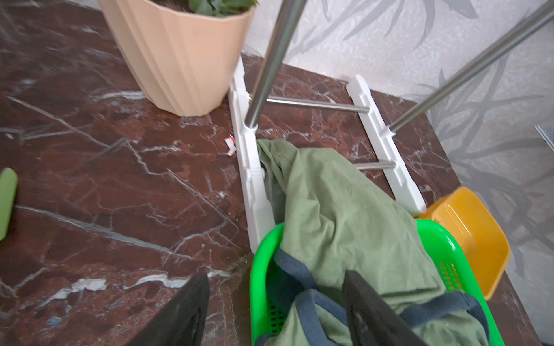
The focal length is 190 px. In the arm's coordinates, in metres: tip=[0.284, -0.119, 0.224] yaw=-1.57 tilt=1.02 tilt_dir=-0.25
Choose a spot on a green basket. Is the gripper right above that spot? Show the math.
Green basket: at (443, 249)
Going straight down, the gripper lands at: (218, 284)
Offset right in the image ≈ 0.371 m
Offset up in the image ≈ 0.053 m
Image right, in the arm's axes = (cos(yaw), sin(yaw)) = (cos(-1.57), sin(-1.57)) = (0.001, -1.000)
Image up, in the arm's axes = (-sin(yaw), cos(yaw)) = (1.000, 0.001)
Move = offset right × image right + offset up × image up = 0.371 × (0.001, -1.000) + 0.053 × (1.000, 0.001) = (0.053, -0.371) m
New position = tip + move = (0.284, -0.119) + (0.053, -0.371) = (0.337, -0.490) m
Distance to move = √(0.053² + (-0.371)²) = 0.375 m
Lined up (within 0.02 m)? 0.375 ≥ 0.02, so no
